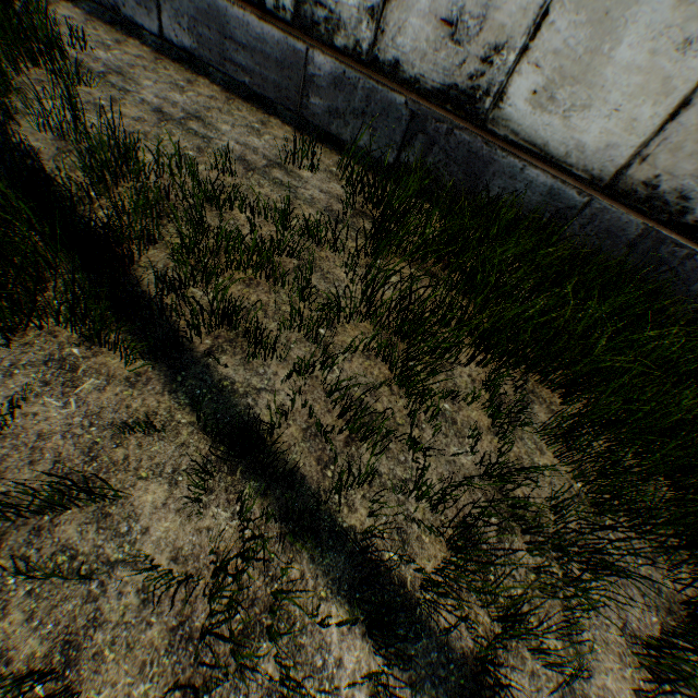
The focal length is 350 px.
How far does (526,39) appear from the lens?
8.95 feet

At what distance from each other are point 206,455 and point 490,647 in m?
1.56

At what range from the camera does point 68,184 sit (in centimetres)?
233

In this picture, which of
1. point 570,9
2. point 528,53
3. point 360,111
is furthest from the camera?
point 360,111

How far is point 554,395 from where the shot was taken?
2.73m

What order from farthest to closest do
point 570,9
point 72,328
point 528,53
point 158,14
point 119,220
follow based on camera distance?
point 158,14 → point 528,53 → point 570,9 → point 119,220 → point 72,328

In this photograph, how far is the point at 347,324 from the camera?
2.55m

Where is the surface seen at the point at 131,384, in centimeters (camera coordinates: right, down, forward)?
(-117, 19, 188)

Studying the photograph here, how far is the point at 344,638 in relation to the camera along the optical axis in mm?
1517

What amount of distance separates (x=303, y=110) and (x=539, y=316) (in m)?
3.28

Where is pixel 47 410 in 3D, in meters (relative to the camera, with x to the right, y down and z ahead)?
(-1.47, 0.30, 1.70)

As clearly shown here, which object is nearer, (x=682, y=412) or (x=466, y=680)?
(x=466, y=680)

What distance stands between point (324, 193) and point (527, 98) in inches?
75.2

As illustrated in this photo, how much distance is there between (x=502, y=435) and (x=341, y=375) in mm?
1117

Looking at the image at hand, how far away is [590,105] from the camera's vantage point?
9.21ft

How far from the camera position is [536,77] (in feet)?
9.33

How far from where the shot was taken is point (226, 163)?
118 inches

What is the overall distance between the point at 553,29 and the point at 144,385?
379cm

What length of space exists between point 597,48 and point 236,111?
11.1 ft

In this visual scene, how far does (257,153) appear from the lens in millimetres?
3529

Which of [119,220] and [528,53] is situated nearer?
[119,220]

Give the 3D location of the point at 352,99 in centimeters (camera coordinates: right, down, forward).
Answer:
(4, -251, 352)
